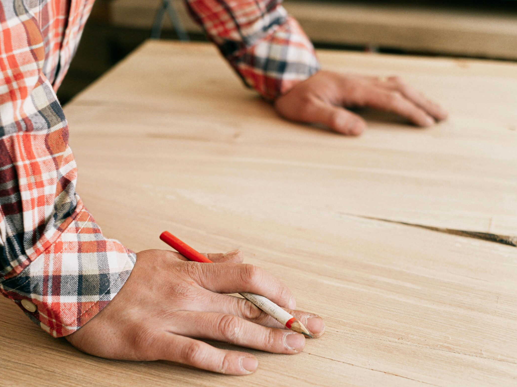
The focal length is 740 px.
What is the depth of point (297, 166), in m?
0.736
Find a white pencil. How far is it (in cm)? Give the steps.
Pixel: (248, 295)
Endpoints: (161, 233), (311, 337)
Span in pixels = √((311 − 161)² + (337 − 233)²) = 183 px
True span ≈ 13.3 cm
Distance from the camera = focal length × true span ÷ span in pixels = 740 × 13.3 ÷ 183 = 53.8 cm
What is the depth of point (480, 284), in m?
0.579
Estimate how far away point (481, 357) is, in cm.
51.6
